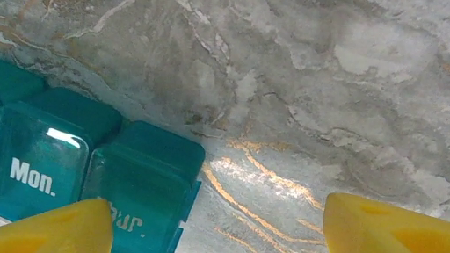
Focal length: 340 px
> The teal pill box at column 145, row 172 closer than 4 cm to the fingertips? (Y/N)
Y
